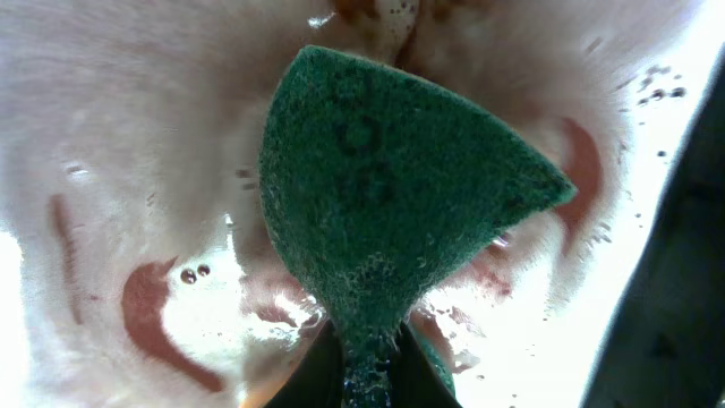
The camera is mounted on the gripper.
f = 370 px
1. Judge whether the green sponge at (385,193) lies more than 10 cm away from the camera. Yes or no?
no
2. Could you estimate how far the point at (617,189) is from the camera?
roughly 9.6 cm
3. What's the distance to the point at (316,314) from the camera position?
roughly 10.0 cm
4. Can you tell me which is farther away, the point at (449,325) or the point at (497,181)?
the point at (449,325)
5. Give an estimate of the distance between the point at (617,189) and the green sponge at (385,193).
roughly 6.8 cm
